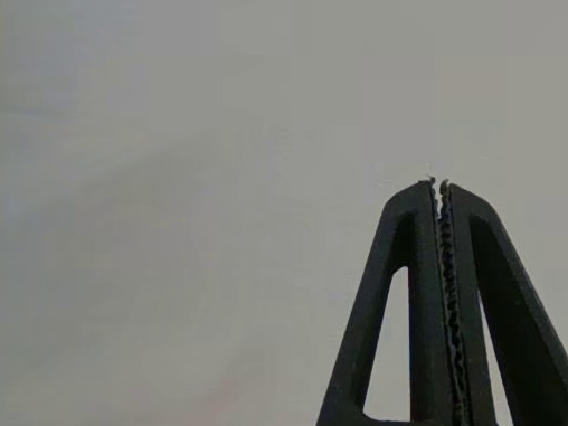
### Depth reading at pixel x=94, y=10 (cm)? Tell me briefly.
Maybe 22.2 cm.

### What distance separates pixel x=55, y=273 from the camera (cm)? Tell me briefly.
30.5 cm, roughly.

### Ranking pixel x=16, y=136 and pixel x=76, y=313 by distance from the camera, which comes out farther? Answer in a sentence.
Pixel x=76, y=313 is the farther one.

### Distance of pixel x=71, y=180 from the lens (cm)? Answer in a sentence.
I'd say 26.4 cm.

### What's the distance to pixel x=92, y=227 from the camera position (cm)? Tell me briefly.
Roughly 27.5 cm.

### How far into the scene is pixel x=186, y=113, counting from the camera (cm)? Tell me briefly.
Approximately 23.2 cm.

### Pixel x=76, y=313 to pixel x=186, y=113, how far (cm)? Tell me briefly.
Around 12.7 cm, point to point.

